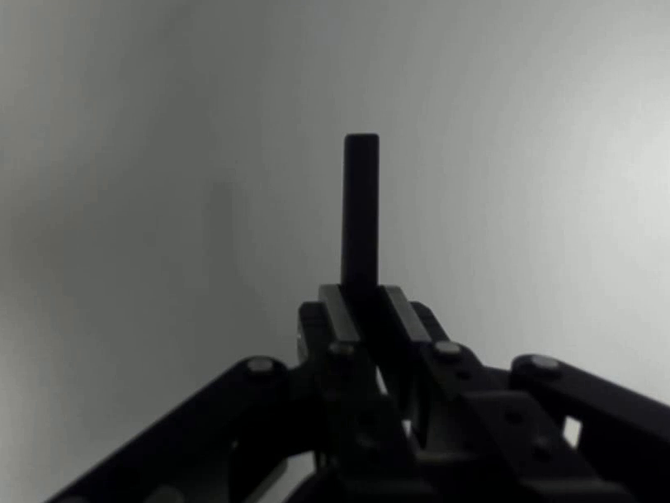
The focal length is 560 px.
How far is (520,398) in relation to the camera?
10.6 cm

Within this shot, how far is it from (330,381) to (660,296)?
0.630ft

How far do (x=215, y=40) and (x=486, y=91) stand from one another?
0.121m

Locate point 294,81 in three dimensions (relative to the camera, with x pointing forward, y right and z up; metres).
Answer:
(0.255, -0.019, 0.076)

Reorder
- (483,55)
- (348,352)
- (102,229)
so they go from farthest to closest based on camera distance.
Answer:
(102,229) > (483,55) > (348,352)

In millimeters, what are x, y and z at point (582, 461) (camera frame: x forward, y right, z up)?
(91, 37, -32)

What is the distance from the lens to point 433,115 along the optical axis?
0.824 feet

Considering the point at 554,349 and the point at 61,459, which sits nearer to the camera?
the point at 554,349

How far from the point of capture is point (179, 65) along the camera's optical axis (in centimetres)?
25.9

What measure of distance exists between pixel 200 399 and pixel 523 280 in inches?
7.11

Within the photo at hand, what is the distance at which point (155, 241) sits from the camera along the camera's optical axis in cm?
26.8

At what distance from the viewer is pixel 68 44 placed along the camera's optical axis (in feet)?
0.863

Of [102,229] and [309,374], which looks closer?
[309,374]

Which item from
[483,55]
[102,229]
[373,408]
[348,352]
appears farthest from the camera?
[102,229]

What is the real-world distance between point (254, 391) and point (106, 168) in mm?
195

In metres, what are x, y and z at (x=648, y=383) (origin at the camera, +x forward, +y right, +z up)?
(0.254, 0.128, -0.055)

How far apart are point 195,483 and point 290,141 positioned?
187 millimetres

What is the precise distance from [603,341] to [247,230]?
6.27 inches

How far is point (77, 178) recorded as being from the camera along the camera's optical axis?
269 millimetres

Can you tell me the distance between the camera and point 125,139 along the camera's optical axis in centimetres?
26.5

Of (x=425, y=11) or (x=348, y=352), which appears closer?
(x=348, y=352)

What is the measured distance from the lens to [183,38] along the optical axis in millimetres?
258

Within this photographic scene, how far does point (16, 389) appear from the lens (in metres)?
0.284
